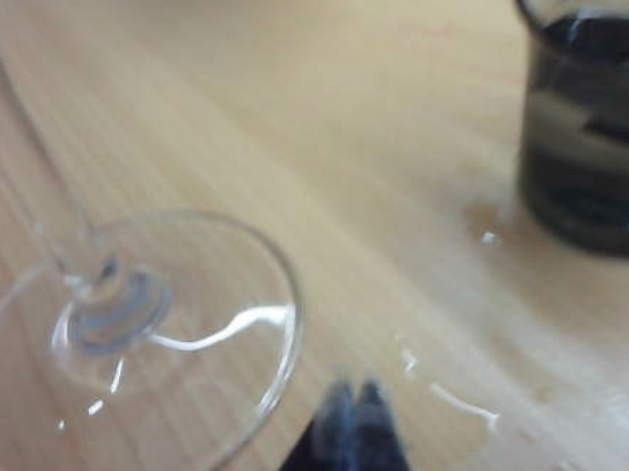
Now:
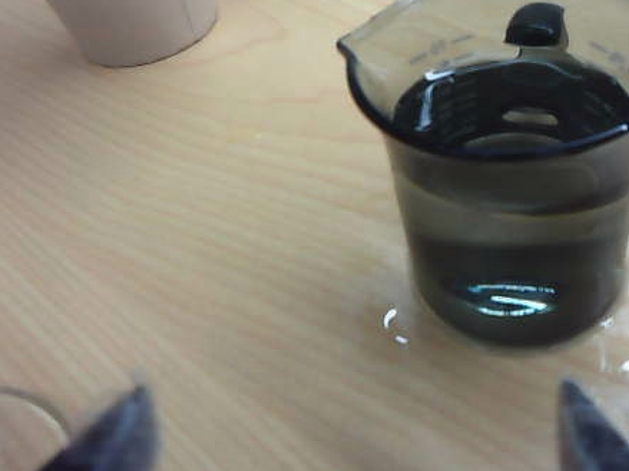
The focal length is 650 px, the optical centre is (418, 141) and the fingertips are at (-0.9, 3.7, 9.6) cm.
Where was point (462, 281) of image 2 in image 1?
[566, 186]
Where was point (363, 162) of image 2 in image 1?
[478, 90]
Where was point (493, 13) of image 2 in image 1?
out of view
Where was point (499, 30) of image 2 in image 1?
out of view
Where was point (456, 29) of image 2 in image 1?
out of view
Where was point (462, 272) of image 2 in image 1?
[568, 179]
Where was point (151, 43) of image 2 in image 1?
out of view
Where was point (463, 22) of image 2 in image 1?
out of view
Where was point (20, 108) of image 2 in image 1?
out of view
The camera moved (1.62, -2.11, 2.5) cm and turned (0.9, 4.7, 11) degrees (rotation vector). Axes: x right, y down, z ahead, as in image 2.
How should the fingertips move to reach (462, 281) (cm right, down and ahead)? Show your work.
Same point in image 1: (566, 186)
Lens distortion: small
Without the rotation = (566, 186) rotated by (-0.9, -4.7, -11) degrees = (518, 172)
Disparity in y = 172 - 281 = -109 px
Pixels from centre = 172 - 141 = 31 px
Depth = (focal length * move down - pixels from centre * move ahead) / disparity = (650 * (-2.11) - 31 * 2.5) / (-109) = (-1371.5 - 77.5) / (-109) = -1449 / (-109) = 13.3 cm
Right of the camera = (x - centre x) * depth / focal length = (462 - 418) * 13.3 / 650 = 0.9 cm
Down from the camera = (y - centre y) * depth / focal length = (281 - 141) * 13.3 / 650 = 2.9 cm
Offset = (right, down, depth) - fingertips = (0.9, 2.9, 13.3) - (-0.9, 3.7, 9.6) = (1.8, -0.8, 3.7) cm
Between the fingers? no
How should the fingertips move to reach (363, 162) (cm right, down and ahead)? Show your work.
Same point in image 1: (478, 90)
Lens distortion: small
Without the rotation = (478, 90) rotated by (-0.9, -4.7, -11) degrees = (415, 95)
Disparity in y = 95 - 162 = -67 px
Pixels from centre = 95 - 141 = -46 px
Depth = (focal length * move down - pixels from centre * move ahead) / disparity = (650 * (-2.11) - (-46) * 2.5) / (-67) = (-1371.5 - (-115)) / (-67) = -1256.5 / (-67) = 18.8 cm
Right of the camera = (x - centre x) * depth / focal length = (363 - 418) * 18.8 / 650 = -1.6 cm
Down from the camera = (y - centre y) * depth / focal length = (162 - 141) * 18.8 / 650 = 0.6 cm
Offset = (right, down, depth) - fingertips = (-1.6, 0.6, 18.8) - (-0.9, 3.7, 9.6) = (-0.7, -3.1, 9.2) cm
Between the fingers? no
